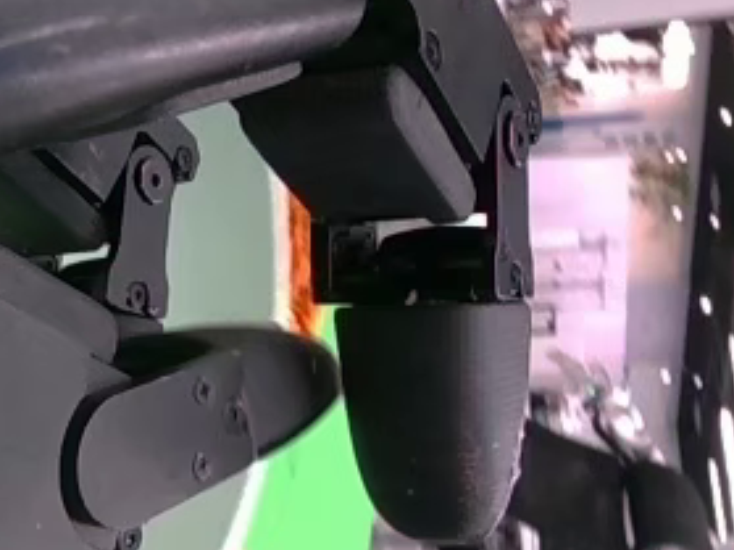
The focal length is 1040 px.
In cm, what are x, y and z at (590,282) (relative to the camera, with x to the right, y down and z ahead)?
(127.9, 4.7, 586.6)

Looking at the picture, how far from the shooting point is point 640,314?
590.7 centimetres

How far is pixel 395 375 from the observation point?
131 mm

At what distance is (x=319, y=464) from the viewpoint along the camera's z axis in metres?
0.733

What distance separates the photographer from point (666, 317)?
19.333 ft

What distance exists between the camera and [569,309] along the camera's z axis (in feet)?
19.474

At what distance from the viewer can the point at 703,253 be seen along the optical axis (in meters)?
5.950

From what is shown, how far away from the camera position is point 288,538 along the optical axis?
25.43 inches

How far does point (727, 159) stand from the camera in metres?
5.761

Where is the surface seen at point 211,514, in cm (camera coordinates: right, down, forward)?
(-3.7, 5.8, 24.8)

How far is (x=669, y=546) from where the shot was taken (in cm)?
217.8

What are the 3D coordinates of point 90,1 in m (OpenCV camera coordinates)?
(-0.021, -0.021, 0.079)
